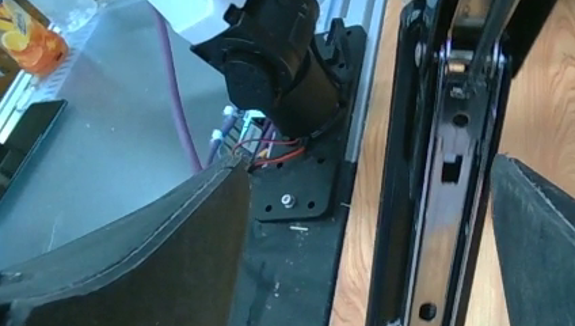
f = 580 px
1. Estimate depth: the point at 91,196. (Unit: inches)
Its depth is about 25.0 inches.
2. How far back from the lens is the point at 445,120, in inches?
The camera is 5.6 inches from the point at 445,120.
3. whether the point at 242,12 is farther from the viewer than the point at 35,220
(Y/N)
N
4. Measure the point at 242,143 to the point at 445,120, straight line. (Unit: inches)
Straight line: 16.2 inches.
